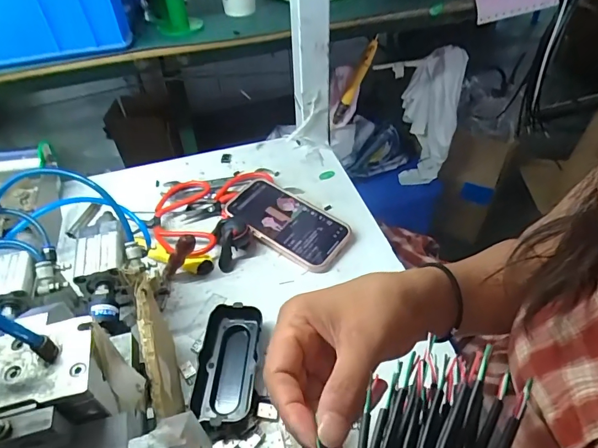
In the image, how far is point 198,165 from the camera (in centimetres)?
60.3

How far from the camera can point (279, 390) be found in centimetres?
20.8

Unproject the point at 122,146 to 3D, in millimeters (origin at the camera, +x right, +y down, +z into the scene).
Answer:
(-731, -320, 1672)

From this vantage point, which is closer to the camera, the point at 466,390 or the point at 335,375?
the point at 466,390

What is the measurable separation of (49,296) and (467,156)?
108.2 cm

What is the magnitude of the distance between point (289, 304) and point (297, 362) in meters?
0.04

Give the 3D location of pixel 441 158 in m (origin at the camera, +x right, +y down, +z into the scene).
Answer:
(0.348, -0.161, 1.011)

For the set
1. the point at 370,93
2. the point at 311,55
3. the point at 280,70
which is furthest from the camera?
the point at 370,93

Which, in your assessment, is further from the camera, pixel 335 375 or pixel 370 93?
pixel 370 93

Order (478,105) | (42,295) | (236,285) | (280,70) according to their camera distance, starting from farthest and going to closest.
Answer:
(478,105)
(280,70)
(236,285)
(42,295)

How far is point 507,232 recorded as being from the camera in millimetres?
1232

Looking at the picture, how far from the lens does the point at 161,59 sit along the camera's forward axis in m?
0.59

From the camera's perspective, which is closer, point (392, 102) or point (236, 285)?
point (236, 285)

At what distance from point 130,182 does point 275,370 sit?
451 mm

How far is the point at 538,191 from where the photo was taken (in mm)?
1186

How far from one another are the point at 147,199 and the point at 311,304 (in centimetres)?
41.6

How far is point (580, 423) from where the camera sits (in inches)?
8.25

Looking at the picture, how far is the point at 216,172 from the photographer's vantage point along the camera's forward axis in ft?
1.97

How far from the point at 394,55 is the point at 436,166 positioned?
317 millimetres

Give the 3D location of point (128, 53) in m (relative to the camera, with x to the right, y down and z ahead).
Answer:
(-0.229, -0.230, 0.544)

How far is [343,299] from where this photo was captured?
239mm

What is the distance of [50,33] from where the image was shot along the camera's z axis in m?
0.53

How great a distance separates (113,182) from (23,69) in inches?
7.20
